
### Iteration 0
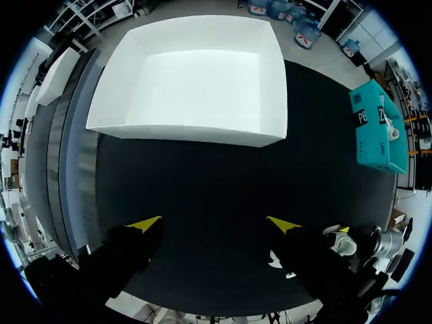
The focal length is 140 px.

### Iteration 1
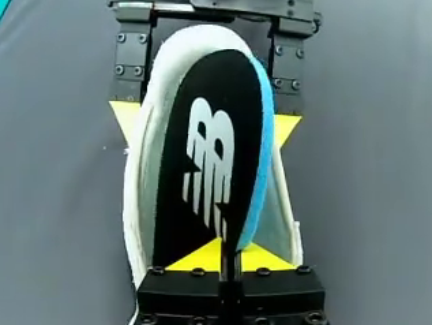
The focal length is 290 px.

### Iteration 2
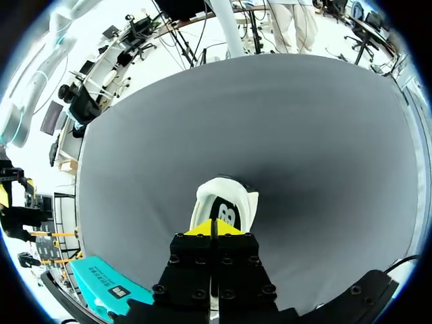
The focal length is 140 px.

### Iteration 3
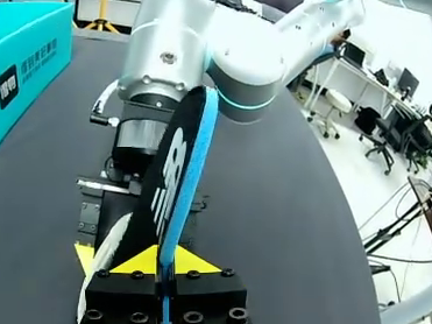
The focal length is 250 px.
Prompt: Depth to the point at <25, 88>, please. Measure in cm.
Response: ~32.0 cm.

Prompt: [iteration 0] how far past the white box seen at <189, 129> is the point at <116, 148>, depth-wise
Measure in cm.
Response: ~13.3 cm.

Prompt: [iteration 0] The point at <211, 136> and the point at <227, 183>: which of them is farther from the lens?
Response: The point at <227, 183>.

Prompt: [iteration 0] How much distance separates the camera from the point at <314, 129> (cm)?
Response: ~32.2 cm.

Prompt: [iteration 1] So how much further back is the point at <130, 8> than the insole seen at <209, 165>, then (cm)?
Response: ~4.7 cm.

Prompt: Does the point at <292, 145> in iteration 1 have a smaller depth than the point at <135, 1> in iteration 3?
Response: Yes.

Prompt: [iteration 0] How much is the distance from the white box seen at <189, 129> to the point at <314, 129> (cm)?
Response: ~34.1 cm.

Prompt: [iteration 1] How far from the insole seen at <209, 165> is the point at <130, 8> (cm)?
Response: ~11.7 cm.

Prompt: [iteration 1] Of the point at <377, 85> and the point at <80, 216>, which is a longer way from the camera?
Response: The point at <377, 85>.

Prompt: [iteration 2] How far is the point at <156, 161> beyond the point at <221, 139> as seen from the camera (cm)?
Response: ~4.3 cm.

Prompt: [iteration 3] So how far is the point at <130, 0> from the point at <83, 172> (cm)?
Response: ~290.6 cm.

